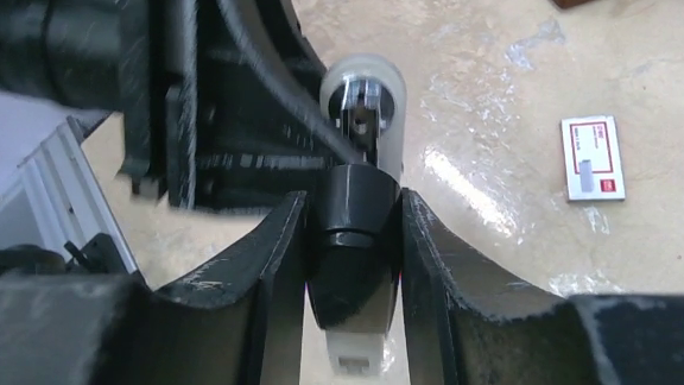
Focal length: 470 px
**Question:** How far are you from the small box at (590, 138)? Measure from the fingertips.
**Answer:** 284 millimetres.

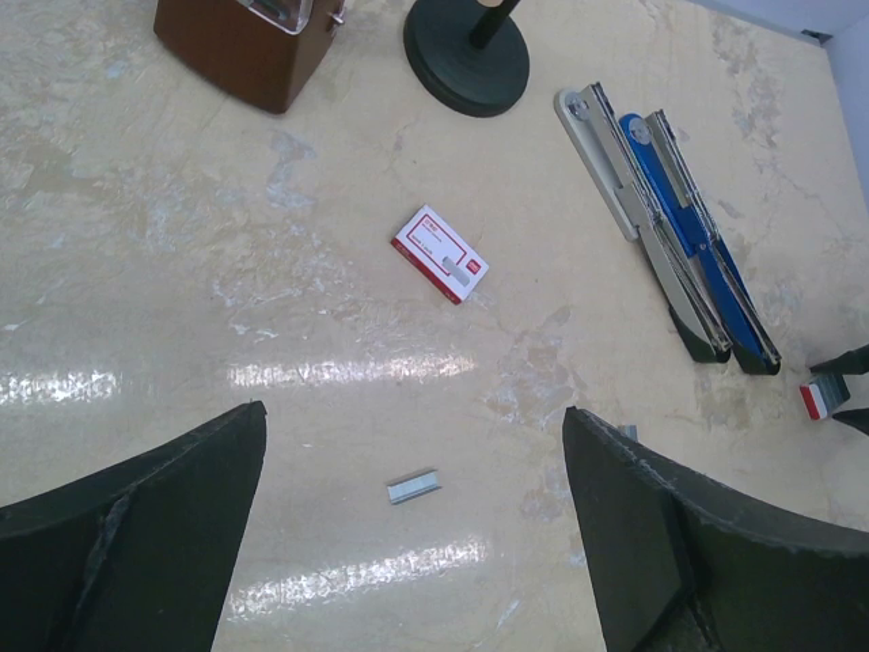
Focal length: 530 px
**Question:** How far are you from the white box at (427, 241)? Measure from the fingertips.
**Answer:** 254 millimetres.

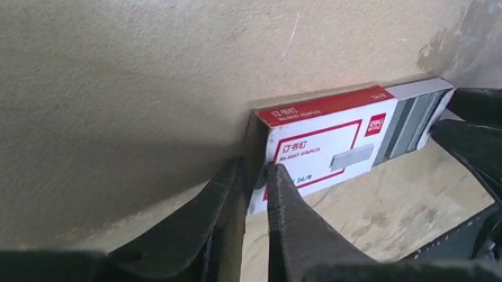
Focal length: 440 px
**Question:** How far are you from the box at (324, 138)? Measure from the fingertips.
**Answer:** 28 millimetres.

